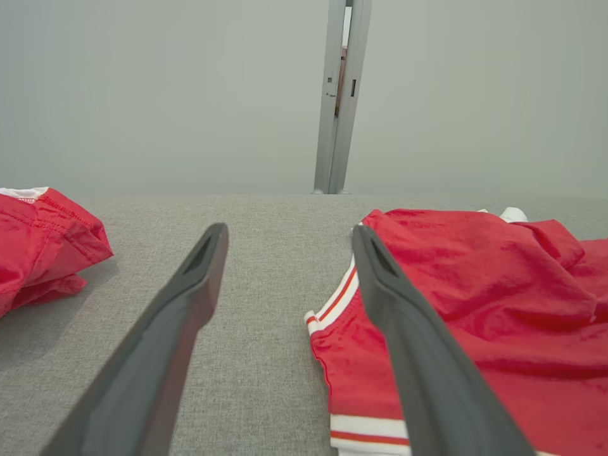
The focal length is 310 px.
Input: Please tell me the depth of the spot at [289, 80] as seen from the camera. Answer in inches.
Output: 25.0 inches
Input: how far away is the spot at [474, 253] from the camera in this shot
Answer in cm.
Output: 26.5 centimetres
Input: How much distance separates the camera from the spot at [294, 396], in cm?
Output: 19.8 centimetres
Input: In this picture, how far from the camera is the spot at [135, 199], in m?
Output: 0.417 metres
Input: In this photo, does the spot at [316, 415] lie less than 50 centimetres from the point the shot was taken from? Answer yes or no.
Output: yes
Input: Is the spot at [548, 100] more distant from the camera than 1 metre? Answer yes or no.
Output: no
